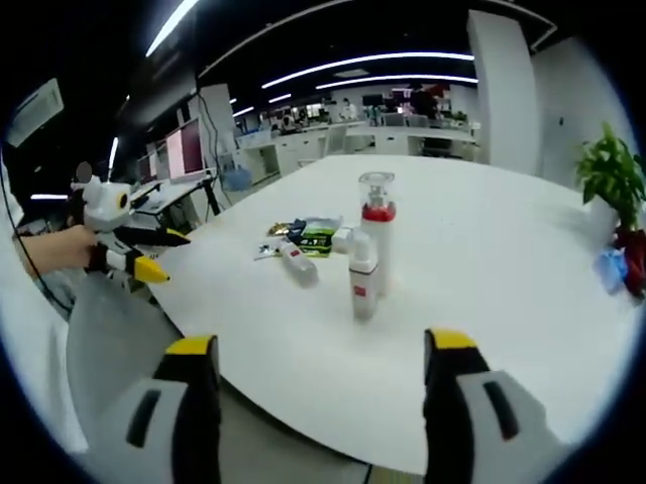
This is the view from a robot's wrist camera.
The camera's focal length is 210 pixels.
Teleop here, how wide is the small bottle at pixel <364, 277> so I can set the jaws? roughly 3.1 centimeters
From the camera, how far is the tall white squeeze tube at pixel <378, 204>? Close to 22.8 centimeters.
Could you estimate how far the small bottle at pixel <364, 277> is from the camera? 22.1 centimeters.
